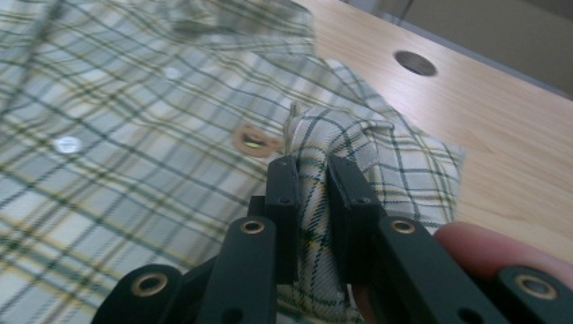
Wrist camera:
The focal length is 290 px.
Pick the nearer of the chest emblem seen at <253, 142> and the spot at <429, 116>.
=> The chest emblem seen at <253, 142>.
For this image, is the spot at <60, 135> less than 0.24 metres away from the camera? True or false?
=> True.
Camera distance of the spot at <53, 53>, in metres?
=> About 0.195 metres.
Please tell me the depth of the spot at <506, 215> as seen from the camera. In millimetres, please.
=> About 197 millimetres.
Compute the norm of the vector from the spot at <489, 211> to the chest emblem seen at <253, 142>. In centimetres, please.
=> About 16.4 centimetres.
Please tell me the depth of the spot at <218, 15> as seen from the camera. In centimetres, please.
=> About 23.2 centimetres.
